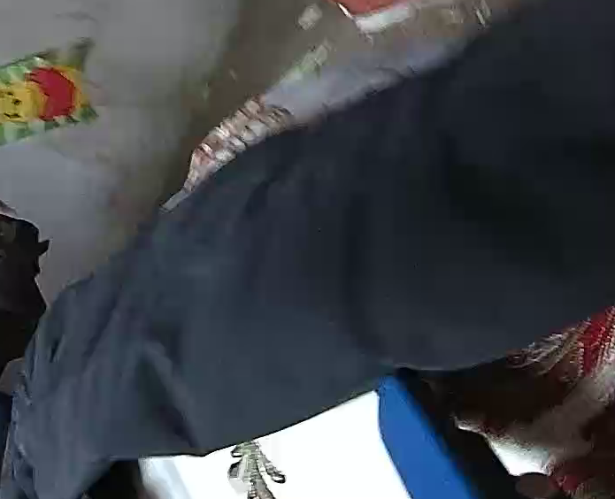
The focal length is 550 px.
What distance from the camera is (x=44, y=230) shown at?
67.84 inches

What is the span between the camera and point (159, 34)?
1.779 metres

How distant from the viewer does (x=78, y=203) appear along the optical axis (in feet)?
5.791

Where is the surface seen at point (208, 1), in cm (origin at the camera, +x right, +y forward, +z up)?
(-33.5, 183.8, 91.4)

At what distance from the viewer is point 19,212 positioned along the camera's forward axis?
1666mm

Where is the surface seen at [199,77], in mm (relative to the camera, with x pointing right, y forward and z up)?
(-378, 1887, 627)

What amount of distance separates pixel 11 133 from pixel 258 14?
96.0 centimetres

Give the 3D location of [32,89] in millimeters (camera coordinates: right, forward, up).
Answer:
(-905, 1602, 541)

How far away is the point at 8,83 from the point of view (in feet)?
5.101

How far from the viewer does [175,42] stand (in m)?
1.813

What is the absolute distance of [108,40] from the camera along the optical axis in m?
1.696

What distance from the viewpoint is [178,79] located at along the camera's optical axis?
1.849m

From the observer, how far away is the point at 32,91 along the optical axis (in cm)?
160.3
